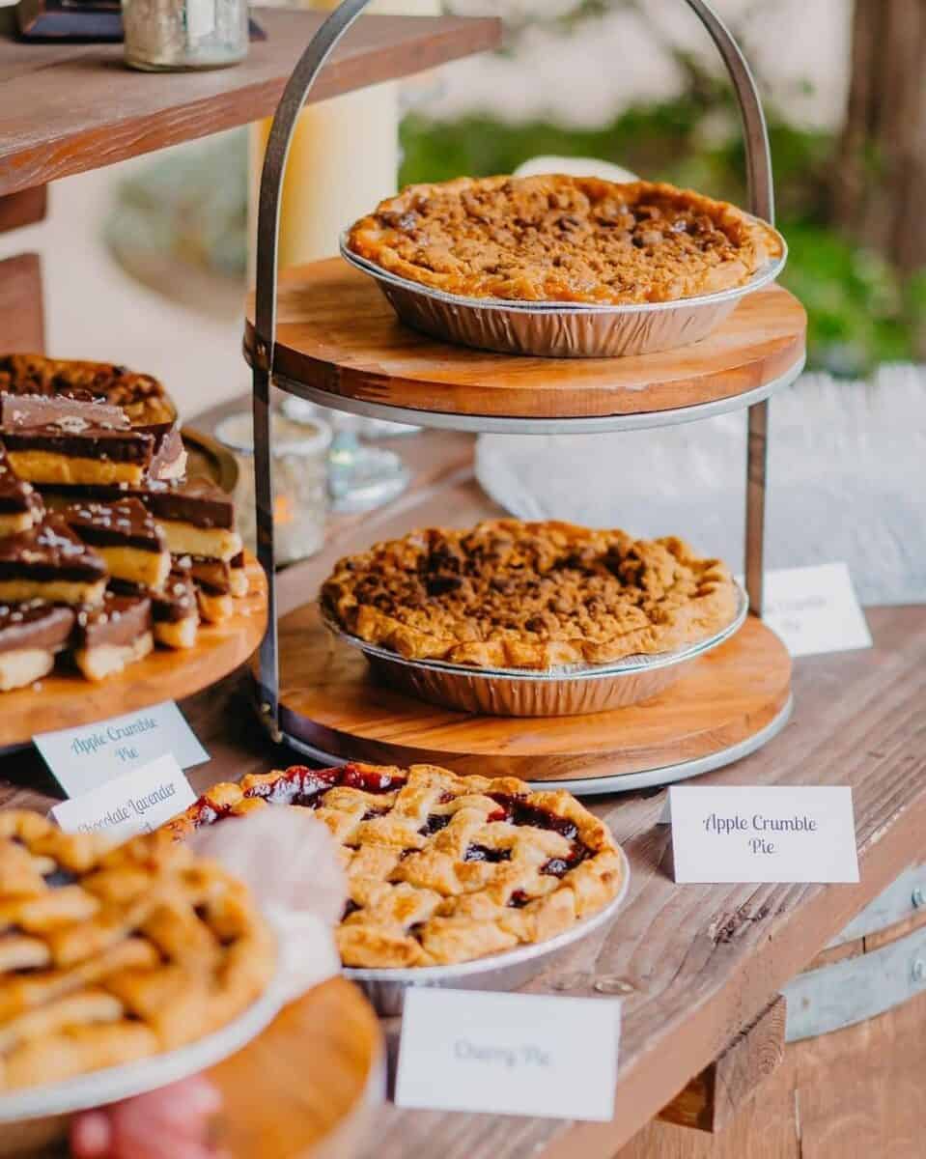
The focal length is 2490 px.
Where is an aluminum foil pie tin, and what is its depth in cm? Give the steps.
Location: (560, 318)
Edges: (341, 255), (769, 283)
Span in the image = √((769 − 341)² + (283 − 255)²) = 429 px
True span ≈ 22.3 cm
Distance from the camera = focal length × true span ÷ span in the image = 2490 × 22.3 ÷ 429 = 129.4 cm
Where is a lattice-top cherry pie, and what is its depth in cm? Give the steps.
Location: (439, 858)
Edges: (168, 823), (617, 892)
Span in the image = √((617 − 168)² + (892 − 823)²) = 454 px
True span ≈ 22.4 cm
Distance from the camera = focal length × true span ÷ span in the image = 2490 × 22.4 ÷ 454 = 122.9 cm
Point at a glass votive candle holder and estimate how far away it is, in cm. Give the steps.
Location: (288, 481)
Edges: (271, 413), (301, 558)
Span in the image = √((301 − 271)² + (558 − 413)²) = 148 px
True span ≈ 10.0 cm
Distance from the camera = focal length × true span ÷ span in the image = 2490 × 10.0 ÷ 148 = 168.2 cm
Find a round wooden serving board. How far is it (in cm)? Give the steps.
Location: (514, 387)
Edges: (244, 341), (792, 369)
Span in the image = √((792 − 244)² + (369 − 341)²) = 549 px
True span ≈ 28.5 cm
Distance from the camera = focal length × true span ÷ span in the image = 2490 × 28.5 ÷ 549 = 129.3 cm
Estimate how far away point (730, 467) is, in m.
1.798
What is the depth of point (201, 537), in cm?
116.4
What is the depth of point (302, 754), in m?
1.423
